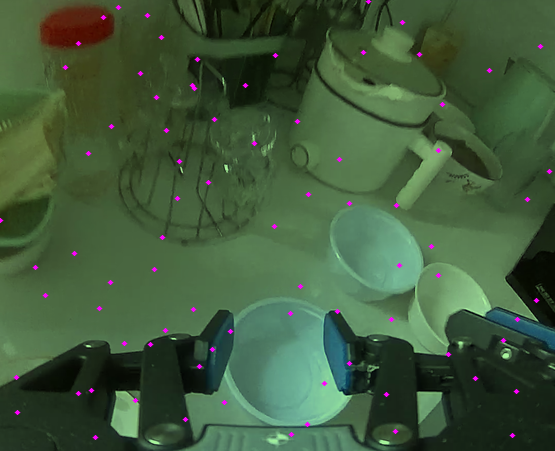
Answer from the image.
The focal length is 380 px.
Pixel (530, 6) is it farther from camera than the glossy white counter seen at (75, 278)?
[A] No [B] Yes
[B] Yes

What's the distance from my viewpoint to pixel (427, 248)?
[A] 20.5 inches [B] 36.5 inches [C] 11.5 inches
[A] 20.5 inches

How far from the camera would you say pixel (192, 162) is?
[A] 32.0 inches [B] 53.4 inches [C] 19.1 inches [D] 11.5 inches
[C] 19.1 inches

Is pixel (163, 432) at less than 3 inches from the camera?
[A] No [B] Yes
[B] Yes

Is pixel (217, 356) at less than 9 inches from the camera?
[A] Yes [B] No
[A] Yes

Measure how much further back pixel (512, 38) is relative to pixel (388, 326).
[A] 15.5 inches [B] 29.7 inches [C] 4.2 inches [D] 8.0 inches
[A] 15.5 inches

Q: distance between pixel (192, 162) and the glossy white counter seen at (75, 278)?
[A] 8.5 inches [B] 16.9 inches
[A] 8.5 inches

